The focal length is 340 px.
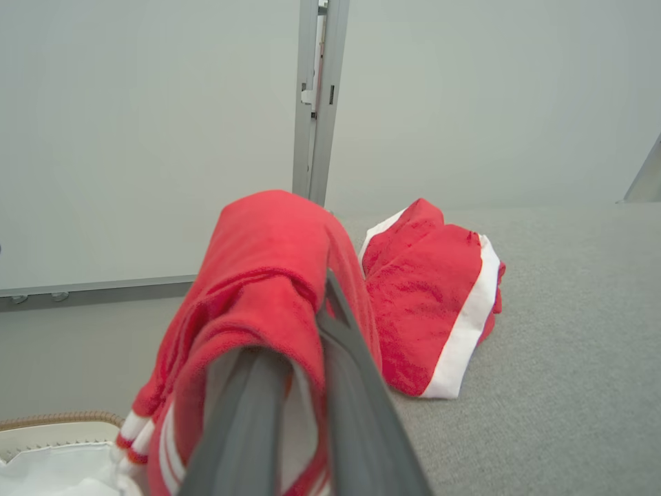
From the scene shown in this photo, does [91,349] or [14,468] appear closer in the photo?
[14,468]

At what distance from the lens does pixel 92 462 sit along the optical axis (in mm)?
416

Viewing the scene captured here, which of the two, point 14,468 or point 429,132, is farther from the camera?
point 429,132

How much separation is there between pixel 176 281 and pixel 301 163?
15.74 inches

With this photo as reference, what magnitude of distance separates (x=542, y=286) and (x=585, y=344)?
3.13 inches

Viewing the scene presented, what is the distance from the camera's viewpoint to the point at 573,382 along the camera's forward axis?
0.922ft

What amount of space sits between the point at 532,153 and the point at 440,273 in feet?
2.514

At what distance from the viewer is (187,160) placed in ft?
2.082

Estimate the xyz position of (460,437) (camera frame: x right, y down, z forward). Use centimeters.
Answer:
(8.9, 13.0, 24.2)

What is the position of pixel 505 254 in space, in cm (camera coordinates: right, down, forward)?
(20.7, 0.8, 43.0)

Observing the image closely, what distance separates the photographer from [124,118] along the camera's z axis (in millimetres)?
561

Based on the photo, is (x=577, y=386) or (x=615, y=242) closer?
(x=577, y=386)

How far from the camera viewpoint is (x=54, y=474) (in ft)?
1.314

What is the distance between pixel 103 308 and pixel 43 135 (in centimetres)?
40.3

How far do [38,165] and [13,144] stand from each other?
50 millimetres

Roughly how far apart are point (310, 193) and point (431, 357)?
548mm

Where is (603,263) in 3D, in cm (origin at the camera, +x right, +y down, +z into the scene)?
(32.3, 1.8, 43.2)

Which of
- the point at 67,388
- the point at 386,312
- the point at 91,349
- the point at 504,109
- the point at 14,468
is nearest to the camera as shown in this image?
the point at 386,312

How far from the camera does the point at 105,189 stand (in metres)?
0.611

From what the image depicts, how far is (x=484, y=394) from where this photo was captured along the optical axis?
0.268 m

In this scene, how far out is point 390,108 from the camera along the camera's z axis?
2.336ft

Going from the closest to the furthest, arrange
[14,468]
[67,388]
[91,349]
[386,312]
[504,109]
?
[386,312], [14,468], [67,388], [91,349], [504,109]

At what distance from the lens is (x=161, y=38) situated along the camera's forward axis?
1.710 ft
